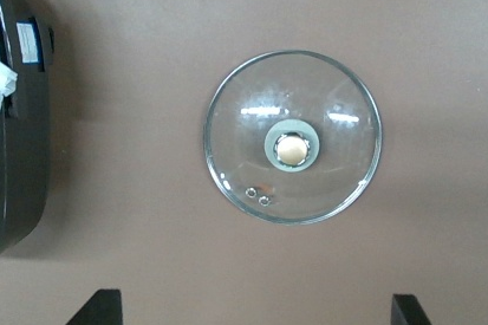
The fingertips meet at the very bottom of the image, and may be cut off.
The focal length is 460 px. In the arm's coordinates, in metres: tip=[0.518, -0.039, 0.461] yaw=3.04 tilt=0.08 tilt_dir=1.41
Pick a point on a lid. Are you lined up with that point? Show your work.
Lid: pixel (294, 128)
Going straight down, the gripper lands at: (279, 141)
Offset right in the image ≈ 0.020 m
Offset up in the image ≈ 0.014 m
Image right, in the arm's axes = (cos(yaw), sin(yaw)) = (cos(3.04), sin(3.04)) = (-0.995, 0.101)
Image up, in the arm's axes = (-sin(yaw), cos(yaw)) = (-0.101, -0.995)
Move = offset right · image right + offset up · image up = 0.020 · (-0.995, 0.101) + 0.014 · (-0.101, -0.995) = (-0.021, -0.012) m
New position = tip + move = (0.518, -0.039) + (-0.021, -0.012) = (0.497, -0.051) m
Length of the move = √((-0.021)² + (-0.012)²) = 0.024 m
Lined up (within 0.02 m)? 0.024 ≥ 0.02, so no
